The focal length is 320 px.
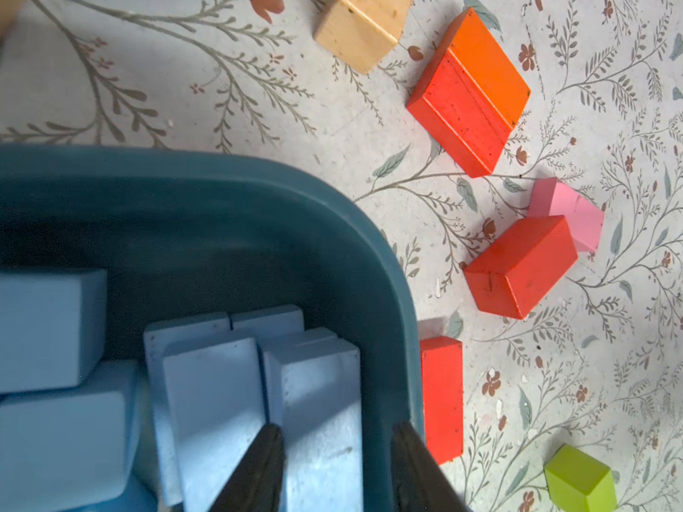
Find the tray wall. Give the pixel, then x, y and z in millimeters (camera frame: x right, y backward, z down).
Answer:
[355,214], at (4, -85, -10)

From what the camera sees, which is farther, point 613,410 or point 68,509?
point 613,410

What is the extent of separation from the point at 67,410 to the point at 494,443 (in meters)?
0.217

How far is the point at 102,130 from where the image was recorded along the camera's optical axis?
112mm

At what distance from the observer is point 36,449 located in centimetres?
8.3

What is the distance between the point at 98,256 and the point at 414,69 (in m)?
0.160

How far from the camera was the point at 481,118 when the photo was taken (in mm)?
164

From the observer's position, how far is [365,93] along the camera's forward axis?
0.152 metres

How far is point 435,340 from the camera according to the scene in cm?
17.1

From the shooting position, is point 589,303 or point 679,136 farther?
point 679,136

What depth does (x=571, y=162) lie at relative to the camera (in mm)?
218

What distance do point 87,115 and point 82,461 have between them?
0.103 meters

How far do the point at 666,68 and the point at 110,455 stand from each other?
424mm

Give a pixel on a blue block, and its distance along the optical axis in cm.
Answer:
(320, 421), 9.8 cm

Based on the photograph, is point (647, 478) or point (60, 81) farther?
point (647, 478)

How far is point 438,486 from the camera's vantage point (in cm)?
6.7

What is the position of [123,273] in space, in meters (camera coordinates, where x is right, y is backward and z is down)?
(-0.079, -0.116, 0.006)

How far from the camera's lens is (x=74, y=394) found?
88mm

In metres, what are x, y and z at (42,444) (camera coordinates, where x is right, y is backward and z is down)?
(-0.079, -0.084, 0.047)
